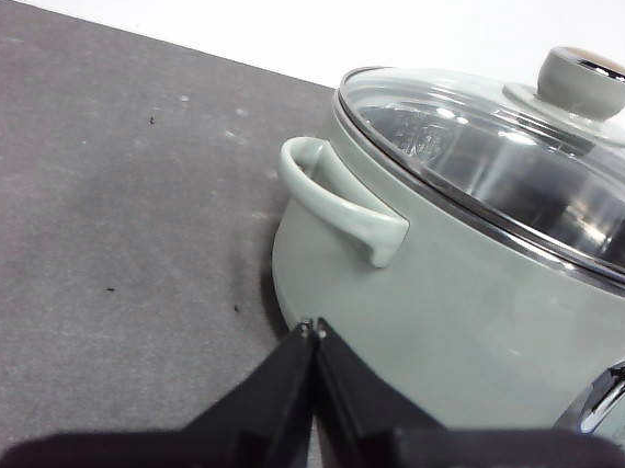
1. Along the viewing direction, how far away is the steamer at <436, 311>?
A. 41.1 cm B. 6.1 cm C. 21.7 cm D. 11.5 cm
C
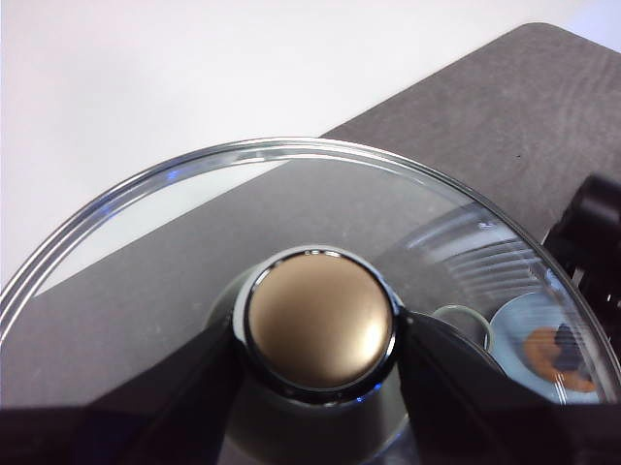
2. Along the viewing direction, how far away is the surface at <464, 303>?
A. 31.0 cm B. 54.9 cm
B
